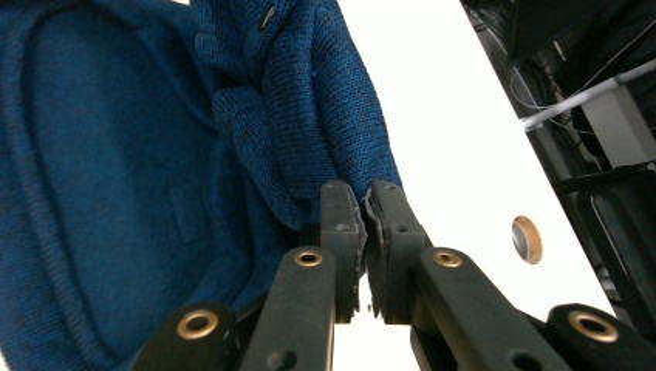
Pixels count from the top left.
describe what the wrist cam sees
A dark gripper with brass-coloured fittings is closed at the edge of a blue knitted garment lying on a white tabletop. The fabric is bunched near the jaws and spreads out to the left. Past the table edge on the right there's a dark, cluttered area with cables and a pale bar.

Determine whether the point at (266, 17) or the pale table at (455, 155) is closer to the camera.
point at (266, 17)

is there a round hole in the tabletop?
Yes, on the right side.

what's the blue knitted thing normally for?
Wearing, as clothing.

